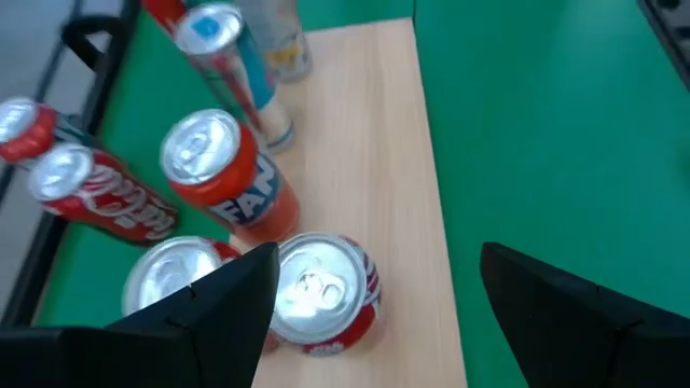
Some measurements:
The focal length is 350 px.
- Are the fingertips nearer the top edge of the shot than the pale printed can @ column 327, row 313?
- Yes.
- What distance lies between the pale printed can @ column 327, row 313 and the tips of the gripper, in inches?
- 2.9 inches.
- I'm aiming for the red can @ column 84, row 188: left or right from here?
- Left.
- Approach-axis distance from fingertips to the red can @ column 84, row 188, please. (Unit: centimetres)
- 17.4 centimetres.
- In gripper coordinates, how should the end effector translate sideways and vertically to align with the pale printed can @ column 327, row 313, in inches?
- Left 0.8 inches, down 2.2 inches.
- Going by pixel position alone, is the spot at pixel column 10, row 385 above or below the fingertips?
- Below.
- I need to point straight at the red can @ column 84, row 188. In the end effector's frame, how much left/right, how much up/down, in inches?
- Left 9.0 inches, down 1.4 inches.
